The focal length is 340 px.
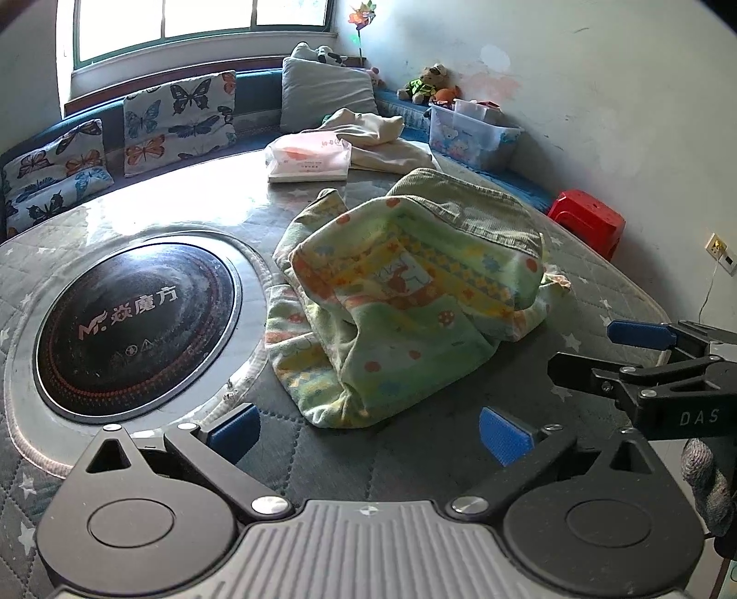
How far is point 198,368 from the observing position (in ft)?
0.776

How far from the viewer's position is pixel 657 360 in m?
0.298

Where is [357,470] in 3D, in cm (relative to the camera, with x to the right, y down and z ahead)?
(-0.8, 9.3, 19.6)

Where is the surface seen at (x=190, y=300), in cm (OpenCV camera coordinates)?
(-16.7, -1.9, 28.2)

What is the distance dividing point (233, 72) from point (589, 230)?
1.884m

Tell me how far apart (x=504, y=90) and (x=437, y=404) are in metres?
1.812

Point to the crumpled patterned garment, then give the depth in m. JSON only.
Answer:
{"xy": [406, 299], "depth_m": 0.212}

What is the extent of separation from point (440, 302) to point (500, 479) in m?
0.155

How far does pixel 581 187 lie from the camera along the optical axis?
1286 mm

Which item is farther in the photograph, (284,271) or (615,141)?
(615,141)

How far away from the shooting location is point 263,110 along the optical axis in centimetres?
161.2

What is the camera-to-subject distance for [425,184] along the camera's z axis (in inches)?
9.59

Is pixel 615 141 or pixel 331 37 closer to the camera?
pixel 615 141

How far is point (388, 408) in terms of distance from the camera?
0.695 feet

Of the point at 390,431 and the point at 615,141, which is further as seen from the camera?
the point at 615,141

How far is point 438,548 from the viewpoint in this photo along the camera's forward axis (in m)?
0.047

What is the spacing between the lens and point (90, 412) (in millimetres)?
188

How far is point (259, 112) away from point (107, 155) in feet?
2.950
